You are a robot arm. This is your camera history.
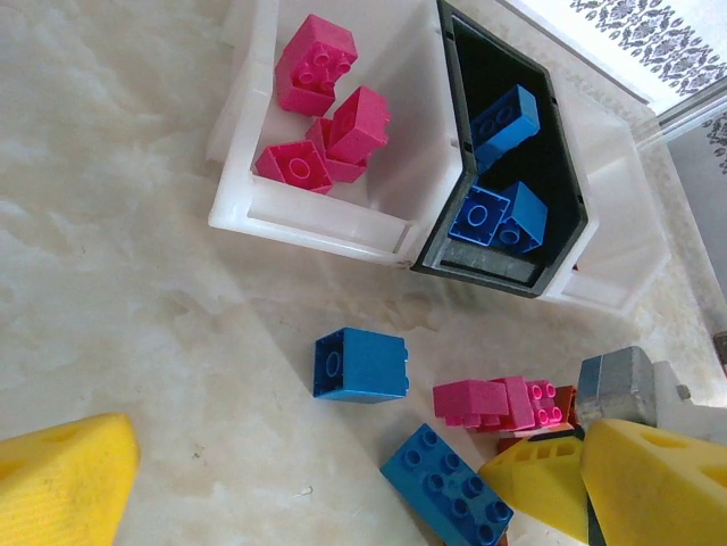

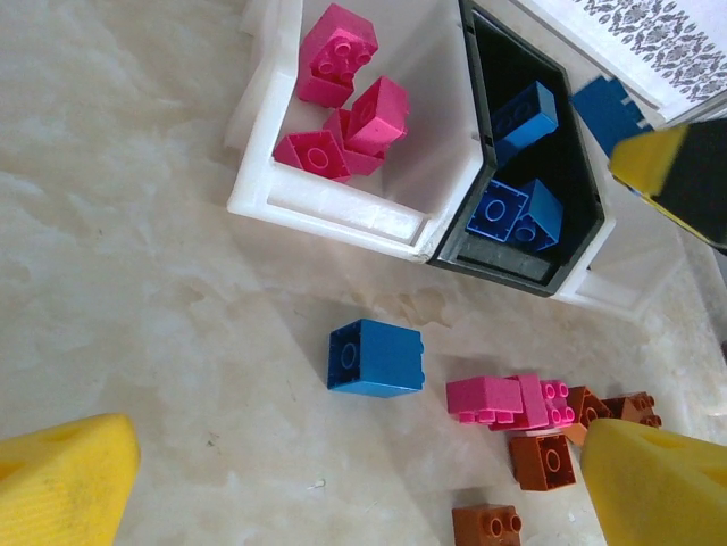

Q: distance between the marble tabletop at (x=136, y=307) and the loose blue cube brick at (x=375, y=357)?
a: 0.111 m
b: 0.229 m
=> a
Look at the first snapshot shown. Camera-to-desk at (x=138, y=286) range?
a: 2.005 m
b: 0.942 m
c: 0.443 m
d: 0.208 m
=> d
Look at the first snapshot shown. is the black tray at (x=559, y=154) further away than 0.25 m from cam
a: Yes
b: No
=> a
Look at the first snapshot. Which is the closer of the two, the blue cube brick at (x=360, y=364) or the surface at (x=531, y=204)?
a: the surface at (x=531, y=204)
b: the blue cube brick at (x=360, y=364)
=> b
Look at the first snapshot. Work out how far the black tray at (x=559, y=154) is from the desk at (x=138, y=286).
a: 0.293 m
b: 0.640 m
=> a
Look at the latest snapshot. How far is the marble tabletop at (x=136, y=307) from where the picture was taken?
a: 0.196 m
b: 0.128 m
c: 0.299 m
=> a
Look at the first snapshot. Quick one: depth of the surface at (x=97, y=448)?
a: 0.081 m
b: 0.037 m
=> a
